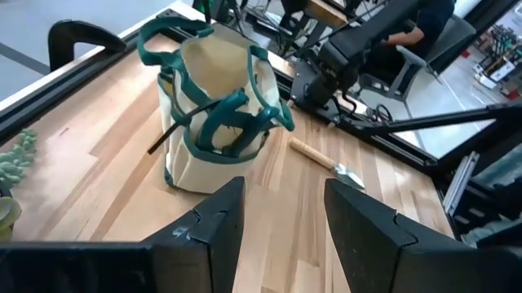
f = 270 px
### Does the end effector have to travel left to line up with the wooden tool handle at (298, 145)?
No

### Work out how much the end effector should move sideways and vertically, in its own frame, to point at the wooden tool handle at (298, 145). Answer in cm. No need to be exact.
5 centimeters to the right, then 10 centimeters down

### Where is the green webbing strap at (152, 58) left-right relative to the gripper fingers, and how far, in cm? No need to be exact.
11 centimeters to the left

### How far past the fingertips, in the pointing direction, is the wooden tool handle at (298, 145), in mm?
363 millimeters

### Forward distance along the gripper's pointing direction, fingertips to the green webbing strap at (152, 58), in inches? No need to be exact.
6 inches

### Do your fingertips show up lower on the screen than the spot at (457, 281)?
No

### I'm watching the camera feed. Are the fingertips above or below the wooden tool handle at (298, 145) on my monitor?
Below

